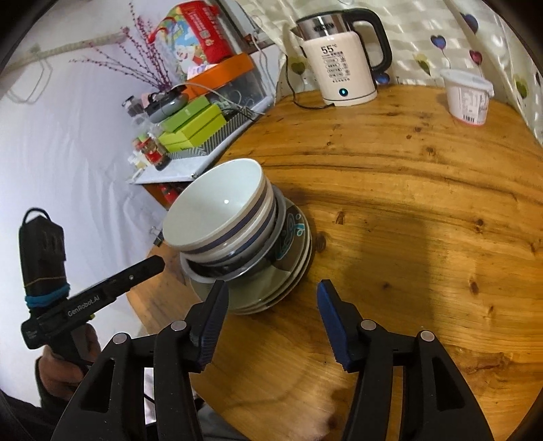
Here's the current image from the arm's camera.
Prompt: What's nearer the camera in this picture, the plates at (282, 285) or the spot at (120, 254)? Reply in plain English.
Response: Looking at the plates at (282, 285) and the spot at (120, 254), the camera sits closer to the plates at (282, 285).

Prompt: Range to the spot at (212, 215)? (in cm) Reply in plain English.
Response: Along the camera's viewing axis, the spot at (212, 215) is 20.5cm out.

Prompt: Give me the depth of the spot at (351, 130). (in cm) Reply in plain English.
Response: The distance from the camera to the spot at (351, 130) is 33.0cm.

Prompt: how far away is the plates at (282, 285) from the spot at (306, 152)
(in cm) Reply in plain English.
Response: The segment joining the spot at (306, 152) and the plates at (282, 285) has a length of 24.6cm.

